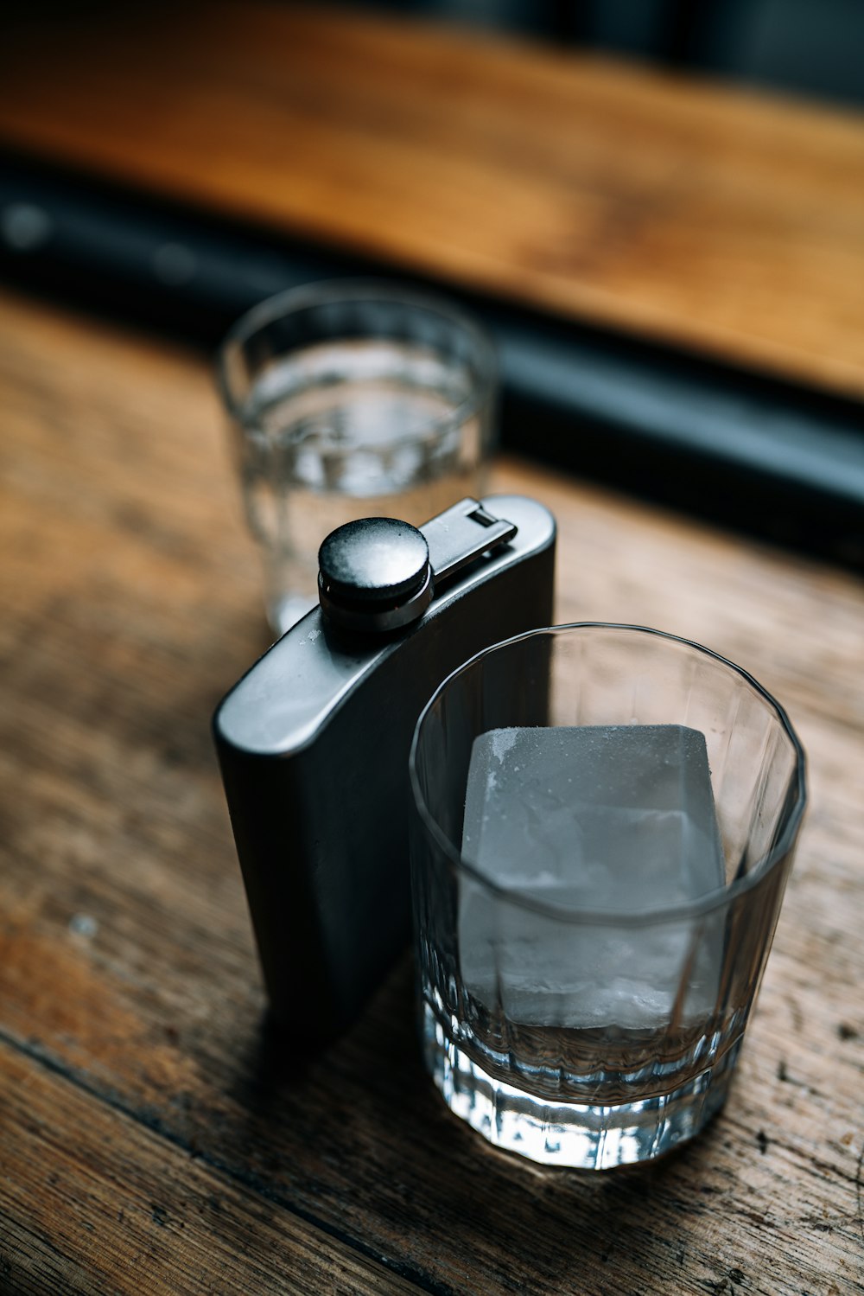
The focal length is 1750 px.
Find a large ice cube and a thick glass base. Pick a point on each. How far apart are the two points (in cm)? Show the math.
Large ice cube: at (591, 862), depth ≈ 37.5 cm
Thick glass base: at (574, 1119), depth ≈ 39.2 cm
Gap across the image ≈ 6.0 cm
Depth gap = 39.2 - 37.5 = 1.7 cm
Straight-line distance = sqrt(gap across the image^2 + depth gap^2) = sqrt(6.0^2 + 1.7^2) = 6.2 cm
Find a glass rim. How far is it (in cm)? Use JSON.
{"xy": [618, 916], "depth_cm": 33.3}
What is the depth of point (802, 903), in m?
0.46
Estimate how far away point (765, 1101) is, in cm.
42.3
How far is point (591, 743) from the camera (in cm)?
39.6
